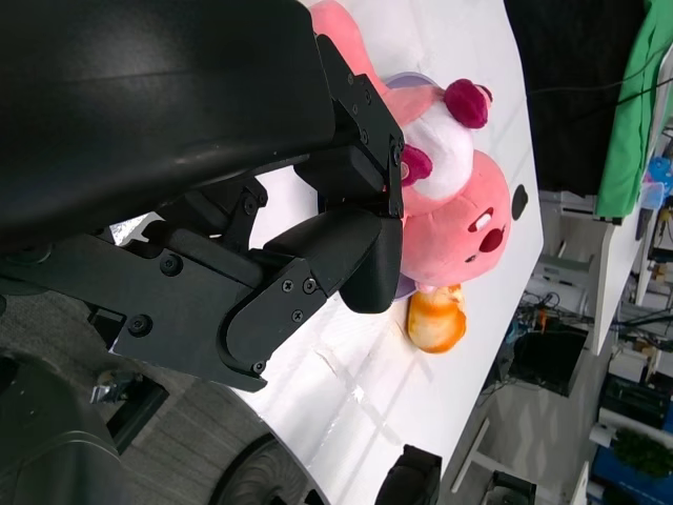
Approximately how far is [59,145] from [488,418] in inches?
128.33

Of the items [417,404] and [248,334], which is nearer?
[248,334]

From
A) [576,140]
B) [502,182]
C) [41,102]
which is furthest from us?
[576,140]

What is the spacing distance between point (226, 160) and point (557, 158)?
1.053 meters

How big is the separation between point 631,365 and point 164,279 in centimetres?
677.5

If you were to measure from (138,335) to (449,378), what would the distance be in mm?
588

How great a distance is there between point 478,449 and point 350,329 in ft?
9.802

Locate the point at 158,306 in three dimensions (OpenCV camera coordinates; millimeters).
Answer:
(-36, 11, 81)

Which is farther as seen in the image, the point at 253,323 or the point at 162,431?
the point at 162,431

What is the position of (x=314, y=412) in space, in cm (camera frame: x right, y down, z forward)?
(-2.5, 14.6, 37.9)

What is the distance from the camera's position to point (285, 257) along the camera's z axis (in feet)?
0.350

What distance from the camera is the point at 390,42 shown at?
35.7cm

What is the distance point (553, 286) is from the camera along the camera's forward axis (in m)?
2.518

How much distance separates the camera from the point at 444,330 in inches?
17.84

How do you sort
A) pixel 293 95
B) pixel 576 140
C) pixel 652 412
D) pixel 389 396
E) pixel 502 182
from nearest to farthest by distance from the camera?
pixel 293 95 → pixel 502 182 → pixel 389 396 → pixel 576 140 → pixel 652 412

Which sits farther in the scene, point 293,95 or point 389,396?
point 389,396

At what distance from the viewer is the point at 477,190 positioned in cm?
31.3

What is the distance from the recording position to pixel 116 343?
7.6cm

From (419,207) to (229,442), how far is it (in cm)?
120.4

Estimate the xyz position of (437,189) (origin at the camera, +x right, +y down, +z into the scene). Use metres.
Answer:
(0.067, -0.044, 0.294)

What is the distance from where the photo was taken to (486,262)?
35.1 cm

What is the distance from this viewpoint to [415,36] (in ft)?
1.252

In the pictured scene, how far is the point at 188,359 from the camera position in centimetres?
8.7
